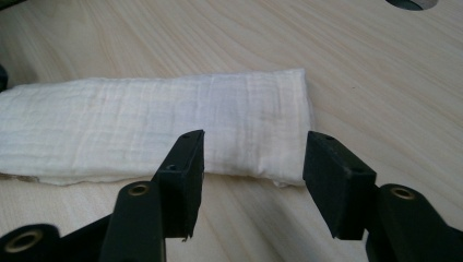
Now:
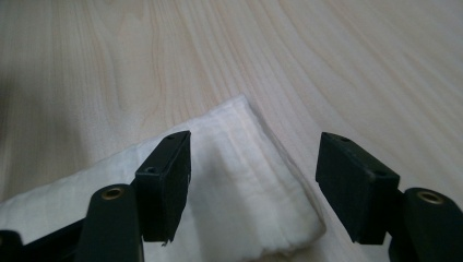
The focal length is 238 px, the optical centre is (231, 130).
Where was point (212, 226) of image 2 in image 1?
hidden
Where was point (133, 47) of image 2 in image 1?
[83, 44]
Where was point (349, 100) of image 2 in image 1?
[259, 42]
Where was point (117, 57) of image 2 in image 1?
[71, 54]
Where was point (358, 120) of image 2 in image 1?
[268, 53]
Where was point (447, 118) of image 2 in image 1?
[326, 38]
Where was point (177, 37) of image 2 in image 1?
[118, 29]
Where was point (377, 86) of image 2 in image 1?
[277, 29]
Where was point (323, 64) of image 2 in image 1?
[236, 23]
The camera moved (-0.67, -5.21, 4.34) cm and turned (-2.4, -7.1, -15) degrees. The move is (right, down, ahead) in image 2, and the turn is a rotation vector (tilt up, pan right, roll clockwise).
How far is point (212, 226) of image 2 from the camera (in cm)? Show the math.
Same point in image 1: hidden, so can't triangulate
Estimated depth ≈ 12.0 cm
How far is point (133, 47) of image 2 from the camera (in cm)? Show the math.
Same point in image 1: (83, 44)
Lens distortion: small
With the camera's turn undone = (83, 44) rotated by (2.4, 7.1, 15) degrees = (145, 8)
Parallax in y = 8 − 47 = -39 px
Pixels from centre = 8 − 130 = -122 px
Depth = (focal length × move down − pixels from centre × move ahead) / parallax = (238 × (-5.21) − (-122) × 4.34) / (-39) = (-1239.98 − (-529.48)) / (-39) = -710.5 / (-39) = 18.2 cm
